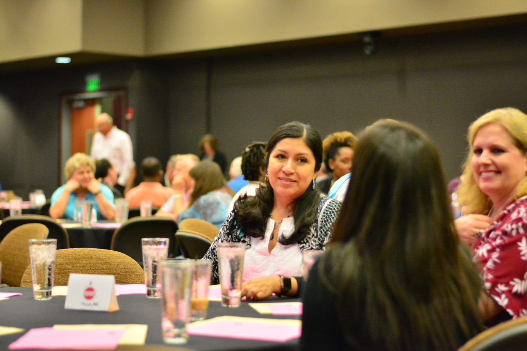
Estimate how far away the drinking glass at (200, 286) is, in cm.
157.3
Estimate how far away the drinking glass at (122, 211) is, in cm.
525.0
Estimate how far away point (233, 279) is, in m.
1.73
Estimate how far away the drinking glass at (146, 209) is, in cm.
540.2
